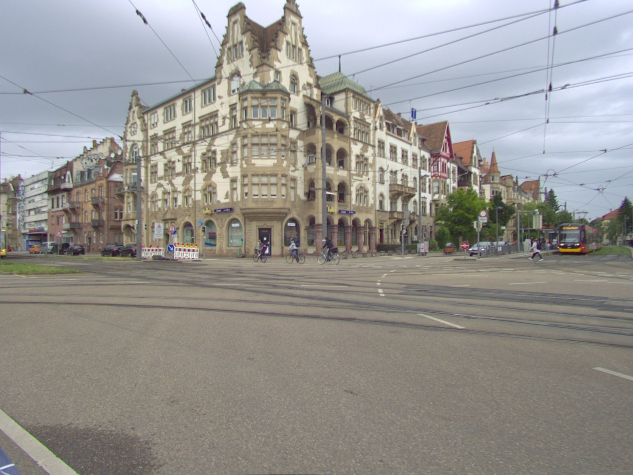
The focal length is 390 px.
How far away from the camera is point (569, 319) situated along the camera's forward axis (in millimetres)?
7604

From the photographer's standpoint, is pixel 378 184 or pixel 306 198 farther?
pixel 378 184

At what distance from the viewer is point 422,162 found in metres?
63.7

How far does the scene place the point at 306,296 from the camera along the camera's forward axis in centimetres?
1092

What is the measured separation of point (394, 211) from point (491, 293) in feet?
148

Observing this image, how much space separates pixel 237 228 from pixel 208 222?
467 centimetres

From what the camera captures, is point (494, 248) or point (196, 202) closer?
point (494, 248)

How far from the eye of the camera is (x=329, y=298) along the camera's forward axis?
10.5 meters

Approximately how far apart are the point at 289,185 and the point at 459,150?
179 feet

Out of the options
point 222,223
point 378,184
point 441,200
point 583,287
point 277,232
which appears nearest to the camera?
point 583,287

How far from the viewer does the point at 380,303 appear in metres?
9.77

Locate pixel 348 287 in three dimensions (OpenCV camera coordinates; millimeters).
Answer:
(1084, 1633, 13539)

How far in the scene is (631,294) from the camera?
440 inches

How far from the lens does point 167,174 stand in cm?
4697

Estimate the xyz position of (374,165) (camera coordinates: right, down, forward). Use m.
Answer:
(6.80, -8.32, 47.56)

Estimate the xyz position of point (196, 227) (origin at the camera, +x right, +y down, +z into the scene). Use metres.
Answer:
(-13.30, -1.09, 42.96)

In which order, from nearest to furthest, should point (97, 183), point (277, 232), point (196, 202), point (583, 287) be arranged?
point (583, 287) < point (277, 232) < point (196, 202) < point (97, 183)

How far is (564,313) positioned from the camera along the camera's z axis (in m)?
8.27

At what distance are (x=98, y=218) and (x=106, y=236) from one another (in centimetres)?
423

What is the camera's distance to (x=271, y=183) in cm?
3646

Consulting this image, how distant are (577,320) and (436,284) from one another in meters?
6.76

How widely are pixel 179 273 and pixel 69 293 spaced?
896cm

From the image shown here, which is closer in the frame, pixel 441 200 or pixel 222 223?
pixel 222 223
